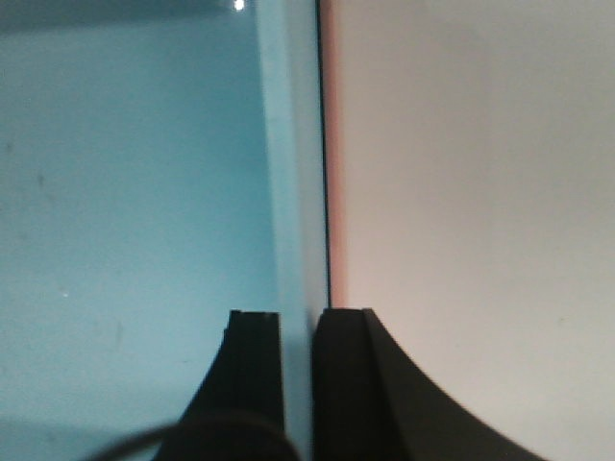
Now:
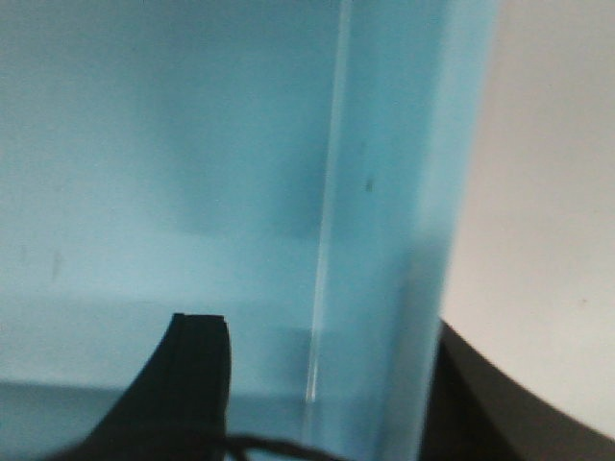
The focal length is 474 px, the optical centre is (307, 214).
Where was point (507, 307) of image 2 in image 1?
[499, 326]
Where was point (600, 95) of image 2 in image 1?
[539, 163]
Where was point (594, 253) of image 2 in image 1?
[560, 279]
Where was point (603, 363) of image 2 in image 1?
[586, 369]
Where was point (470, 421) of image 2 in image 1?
on the gripper
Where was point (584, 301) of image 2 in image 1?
[560, 318]
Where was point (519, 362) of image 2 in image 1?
[516, 371]
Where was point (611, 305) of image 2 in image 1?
[583, 320]
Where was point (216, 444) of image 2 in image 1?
on the gripper
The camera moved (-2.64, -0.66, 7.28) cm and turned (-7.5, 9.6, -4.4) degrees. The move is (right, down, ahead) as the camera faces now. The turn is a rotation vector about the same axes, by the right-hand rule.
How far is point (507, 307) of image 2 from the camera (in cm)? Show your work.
Match in image 1: (499, 326)
Lens distortion: small
Corrected for the turn = (499, 326) rotated by (7.5, -9.6, 4.4) degrees = (402, 269)
Disparity in x = 402 - 507 = -105 px
Pixels from centre = 402 - 307 = 95 px
Depth = (focal length · move right - pixels from centre · move ahead) / disparity = (474 · (-2.64) - 95 · 7.28) / (-105) = (-1251.36 - 691.6) / (-105) = -1942.96 / (-105) = 18.5 cm
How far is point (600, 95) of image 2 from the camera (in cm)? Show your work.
Match in image 1: (539, 163)
Lens distortion: small
Corrected for the turn = (539, 163) rotated by (7.5, -9.6, 4.4) degrees = (456, 119)
Disparity in x = 456 - 600 = -144 px
Pixels from centre = 456 - 307 = 149 px
Depth = (focal length · move right - pixels from centre · move ahead) / disparity = (474 · (-2.64) - 149 · 7.28) / (-144) = (-1251.36 - 1084.72) / (-144) = -2336.08 / (-144) = 16.2 cm
